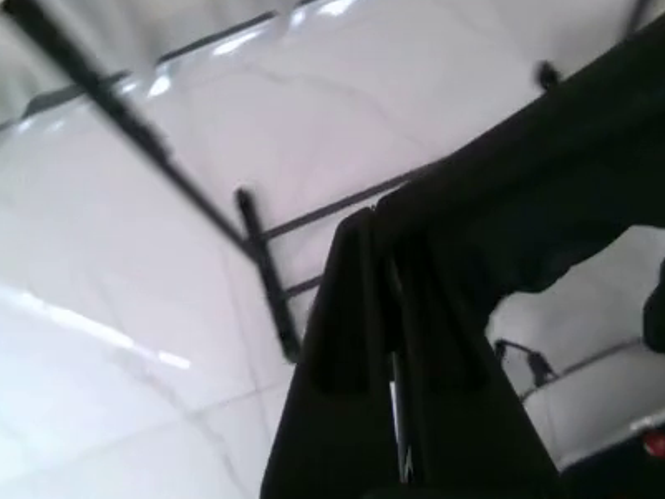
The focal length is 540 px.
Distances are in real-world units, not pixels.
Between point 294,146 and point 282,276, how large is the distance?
31.6cm

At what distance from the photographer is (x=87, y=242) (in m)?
1.246

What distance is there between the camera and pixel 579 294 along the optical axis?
3.329 ft

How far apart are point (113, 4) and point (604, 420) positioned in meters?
1.256

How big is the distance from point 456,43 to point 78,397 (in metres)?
1.156

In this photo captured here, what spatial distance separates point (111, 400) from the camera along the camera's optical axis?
110.0cm

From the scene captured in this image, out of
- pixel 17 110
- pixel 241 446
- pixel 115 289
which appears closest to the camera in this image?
pixel 241 446

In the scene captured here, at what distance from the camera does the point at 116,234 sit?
1240mm

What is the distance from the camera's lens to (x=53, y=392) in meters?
1.130

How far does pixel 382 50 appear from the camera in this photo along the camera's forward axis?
1.305m

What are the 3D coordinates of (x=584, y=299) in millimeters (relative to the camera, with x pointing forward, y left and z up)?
(1009, -472, -93)

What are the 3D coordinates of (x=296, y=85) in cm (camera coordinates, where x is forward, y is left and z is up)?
(131.2, 8.9, 40.2)

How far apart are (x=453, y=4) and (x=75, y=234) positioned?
1.071 m

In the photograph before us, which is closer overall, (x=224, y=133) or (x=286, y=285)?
(x=286, y=285)

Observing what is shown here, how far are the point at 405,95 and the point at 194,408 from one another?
32.41 inches

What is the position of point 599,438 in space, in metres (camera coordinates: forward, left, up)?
(0.698, -0.346, -0.245)

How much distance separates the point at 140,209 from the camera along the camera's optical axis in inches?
49.38

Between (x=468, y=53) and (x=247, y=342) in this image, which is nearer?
(x=247, y=342)

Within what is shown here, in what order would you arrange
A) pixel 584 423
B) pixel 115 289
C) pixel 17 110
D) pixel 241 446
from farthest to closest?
pixel 17 110 > pixel 115 289 > pixel 241 446 > pixel 584 423

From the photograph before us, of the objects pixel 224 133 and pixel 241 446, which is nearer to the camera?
pixel 241 446

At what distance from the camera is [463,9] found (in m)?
1.307

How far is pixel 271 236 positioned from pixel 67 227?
509mm

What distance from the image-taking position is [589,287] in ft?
3.332
